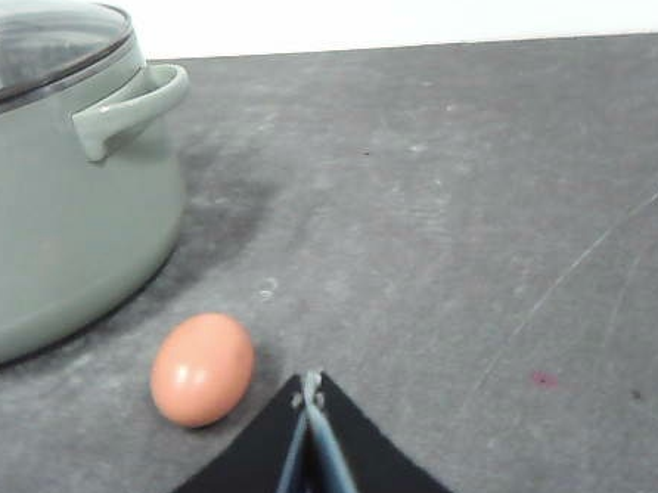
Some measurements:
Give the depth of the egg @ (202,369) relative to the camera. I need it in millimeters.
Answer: 281
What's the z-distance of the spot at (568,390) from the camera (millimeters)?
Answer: 290
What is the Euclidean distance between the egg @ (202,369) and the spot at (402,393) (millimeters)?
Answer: 90
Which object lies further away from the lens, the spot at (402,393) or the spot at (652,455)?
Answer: spot at (402,393)
